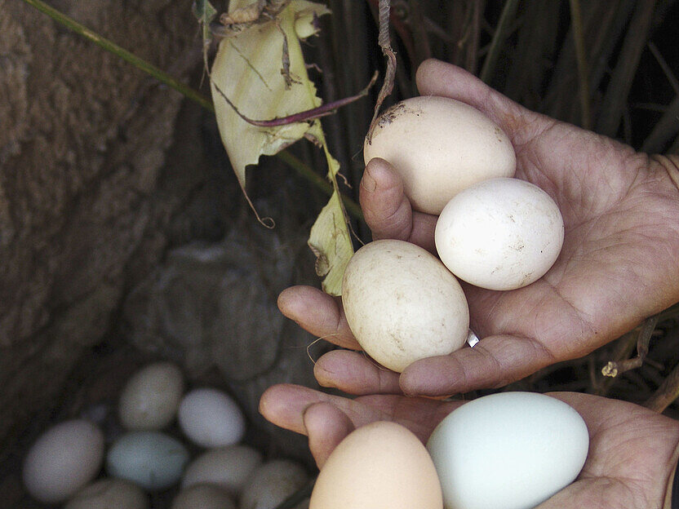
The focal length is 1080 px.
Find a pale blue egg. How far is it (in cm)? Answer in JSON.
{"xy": [148, 459], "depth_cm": 65.9}
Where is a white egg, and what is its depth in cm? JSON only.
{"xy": [506, 454], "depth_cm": 38.9}
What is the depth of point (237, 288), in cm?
68.8
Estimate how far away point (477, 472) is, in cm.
38.9
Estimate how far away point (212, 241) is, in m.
0.715
